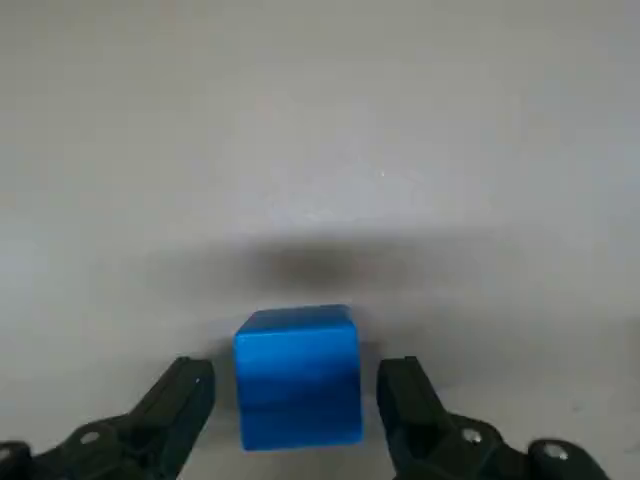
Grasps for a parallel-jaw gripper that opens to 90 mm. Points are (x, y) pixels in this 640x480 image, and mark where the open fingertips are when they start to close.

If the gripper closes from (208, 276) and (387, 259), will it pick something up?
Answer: No

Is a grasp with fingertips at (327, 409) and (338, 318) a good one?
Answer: No

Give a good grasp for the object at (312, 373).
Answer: [[225, 368], [377, 361]]

